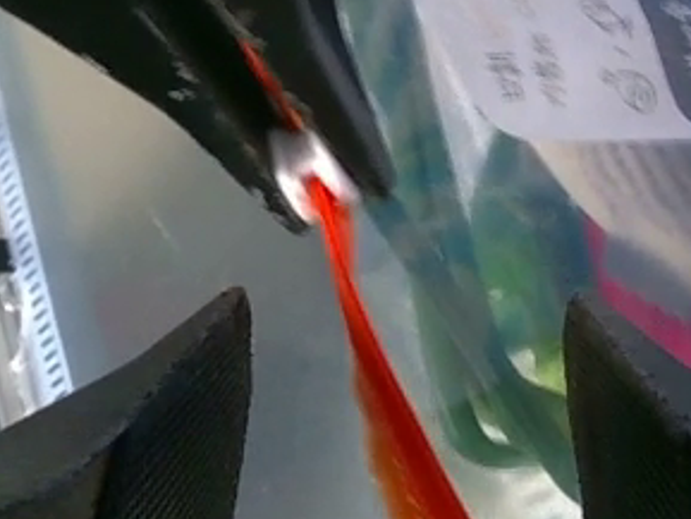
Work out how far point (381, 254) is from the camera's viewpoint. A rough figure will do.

172 millimetres

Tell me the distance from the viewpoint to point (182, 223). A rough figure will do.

603 millimetres

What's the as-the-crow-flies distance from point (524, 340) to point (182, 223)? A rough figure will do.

446 millimetres

